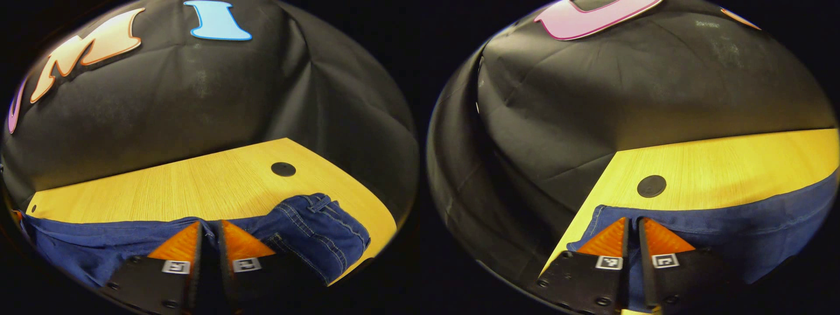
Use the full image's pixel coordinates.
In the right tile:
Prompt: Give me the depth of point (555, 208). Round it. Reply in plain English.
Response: Around 22 inches.

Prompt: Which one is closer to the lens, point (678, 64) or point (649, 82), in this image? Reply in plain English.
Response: The closer one is point (678, 64).

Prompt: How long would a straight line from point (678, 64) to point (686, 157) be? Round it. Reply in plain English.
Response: I'd say 8 inches.

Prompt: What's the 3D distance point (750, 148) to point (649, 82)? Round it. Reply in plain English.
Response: They're about 10 inches apart.

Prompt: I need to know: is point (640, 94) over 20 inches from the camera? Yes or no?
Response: No.

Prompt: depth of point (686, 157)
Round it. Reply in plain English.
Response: 11 inches.

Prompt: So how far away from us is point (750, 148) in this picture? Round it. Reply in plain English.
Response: The camera is 8 inches from point (750, 148).

